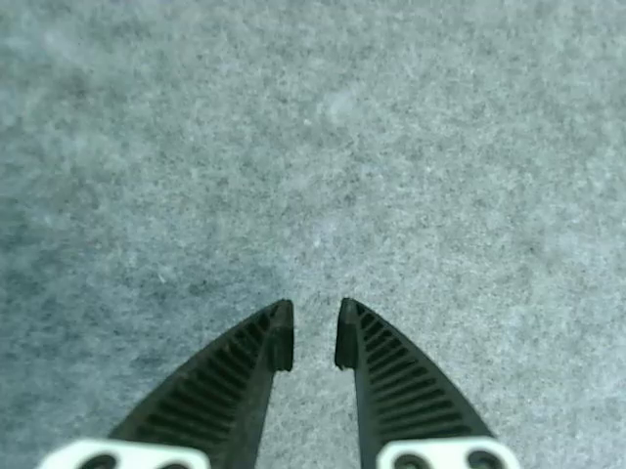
Seen from the camera, which is farther off, the spot at [273, 293] or the spot at [413, 353]?
The spot at [273, 293]

Seen from the camera, which is farther off, the spot at [149, 282] or the spot at [288, 28]?
The spot at [288, 28]

Seen from the camera, which is farther off, the spot at [100, 42] or the spot at [184, 386]?
The spot at [100, 42]

